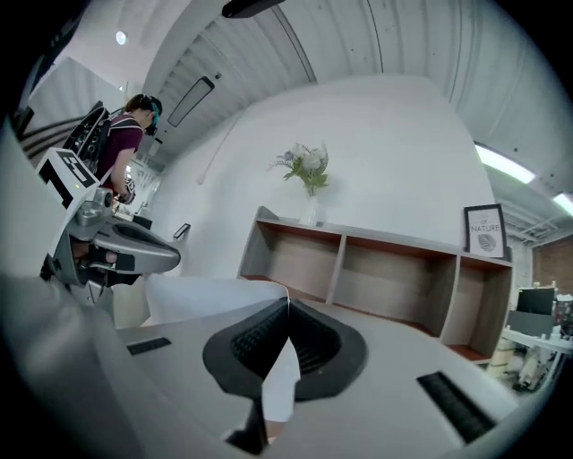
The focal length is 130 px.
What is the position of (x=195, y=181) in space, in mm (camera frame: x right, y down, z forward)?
(-1011, -522, 1217)

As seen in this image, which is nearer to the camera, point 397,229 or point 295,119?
point 397,229

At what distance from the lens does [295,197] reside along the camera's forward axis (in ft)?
2.122

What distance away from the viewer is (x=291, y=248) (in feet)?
1.890

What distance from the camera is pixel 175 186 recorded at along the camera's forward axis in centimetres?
151.2

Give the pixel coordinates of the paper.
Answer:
(210,296)

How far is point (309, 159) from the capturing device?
1.470 feet

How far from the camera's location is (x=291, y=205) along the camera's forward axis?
0.641 meters

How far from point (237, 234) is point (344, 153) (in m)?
0.712

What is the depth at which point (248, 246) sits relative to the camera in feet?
1.620

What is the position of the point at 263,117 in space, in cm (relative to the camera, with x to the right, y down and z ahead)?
(-25.7, -106.6, 104.8)

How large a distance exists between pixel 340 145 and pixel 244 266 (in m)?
0.740

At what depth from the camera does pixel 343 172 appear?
22.60 inches

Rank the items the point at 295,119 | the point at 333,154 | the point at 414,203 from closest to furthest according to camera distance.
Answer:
the point at 414,203, the point at 333,154, the point at 295,119

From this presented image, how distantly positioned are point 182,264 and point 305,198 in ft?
3.601

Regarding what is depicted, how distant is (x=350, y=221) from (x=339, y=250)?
7.13 inches

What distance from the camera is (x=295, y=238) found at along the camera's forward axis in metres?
0.580

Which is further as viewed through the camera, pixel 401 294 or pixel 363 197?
pixel 363 197
